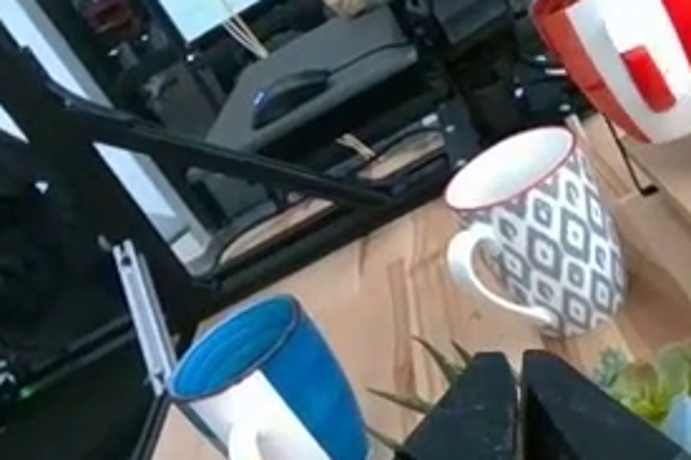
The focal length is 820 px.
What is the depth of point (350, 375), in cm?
59.4
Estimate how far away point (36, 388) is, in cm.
86.6
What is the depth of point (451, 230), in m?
0.72
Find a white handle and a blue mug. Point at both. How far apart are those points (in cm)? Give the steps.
White handle: at (478, 235), depth ≈ 45.0 cm
Blue mug: at (260, 385), depth ≈ 43.1 cm
Gap in the image plane ≈ 14.1 cm
Depth gap = 45.0 - 43.1 = 1.9 cm
Straight-line distance = √(gap in the image plane² + depth gap²) = √(14.1² + 1.9²) = 14.2 cm
